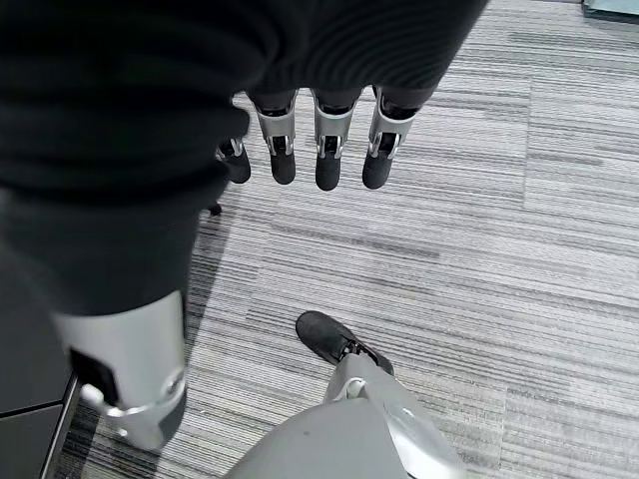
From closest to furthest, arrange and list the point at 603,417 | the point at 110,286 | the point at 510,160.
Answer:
1. the point at 110,286
2. the point at 603,417
3. the point at 510,160

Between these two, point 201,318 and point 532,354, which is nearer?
point 532,354

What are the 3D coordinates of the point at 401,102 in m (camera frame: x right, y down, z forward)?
(0.032, -0.050, 0.105)

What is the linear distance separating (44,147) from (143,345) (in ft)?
0.163

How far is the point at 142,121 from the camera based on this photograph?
5.0 centimetres

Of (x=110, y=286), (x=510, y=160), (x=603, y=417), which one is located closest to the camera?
(x=110, y=286)

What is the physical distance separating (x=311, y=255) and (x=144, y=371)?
1.670ft

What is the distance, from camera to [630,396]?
45.6 centimetres

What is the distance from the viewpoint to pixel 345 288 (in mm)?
562

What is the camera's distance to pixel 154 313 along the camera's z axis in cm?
7.7

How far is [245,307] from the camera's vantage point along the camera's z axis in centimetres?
58.4

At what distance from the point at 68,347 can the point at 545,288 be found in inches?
24.54

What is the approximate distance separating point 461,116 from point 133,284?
0.699 meters

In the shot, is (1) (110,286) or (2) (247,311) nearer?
(1) (110,286)

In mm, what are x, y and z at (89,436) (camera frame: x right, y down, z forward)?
(-388, 328, 570)

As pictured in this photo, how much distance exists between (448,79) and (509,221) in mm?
315

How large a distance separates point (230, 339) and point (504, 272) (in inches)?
19.16

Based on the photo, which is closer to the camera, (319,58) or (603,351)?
(319,58)

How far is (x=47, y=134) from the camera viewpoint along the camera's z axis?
1.86 inches

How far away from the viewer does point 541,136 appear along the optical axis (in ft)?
1.900

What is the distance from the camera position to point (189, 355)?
0.580 m

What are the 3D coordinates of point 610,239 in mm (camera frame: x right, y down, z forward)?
(501, -26, 516)

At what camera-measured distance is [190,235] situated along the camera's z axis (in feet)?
0.242
